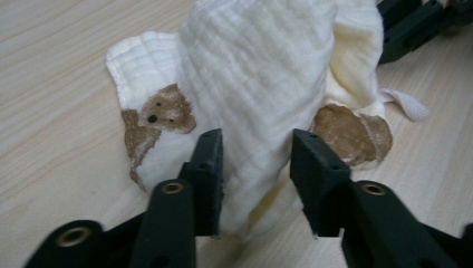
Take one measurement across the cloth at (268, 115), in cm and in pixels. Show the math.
True span ≈ 15.0 cm
Opposite edges: (126, 129), (383, 105)
Span in pixels = sqrt((383 - 126)^2 + (129 - 105)^2) = 258 px
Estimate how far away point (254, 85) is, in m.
0.11
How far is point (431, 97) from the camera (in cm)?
15.9
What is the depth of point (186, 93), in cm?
12.9
